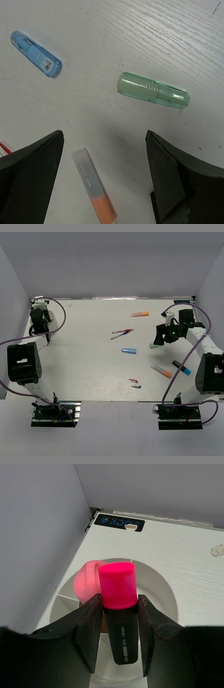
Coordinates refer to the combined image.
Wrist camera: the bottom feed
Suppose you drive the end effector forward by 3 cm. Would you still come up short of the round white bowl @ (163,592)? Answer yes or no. Yes.
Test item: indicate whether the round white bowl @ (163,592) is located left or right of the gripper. Right.
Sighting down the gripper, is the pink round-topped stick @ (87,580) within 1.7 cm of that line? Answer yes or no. No.
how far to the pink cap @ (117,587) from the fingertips 2.3 cm.
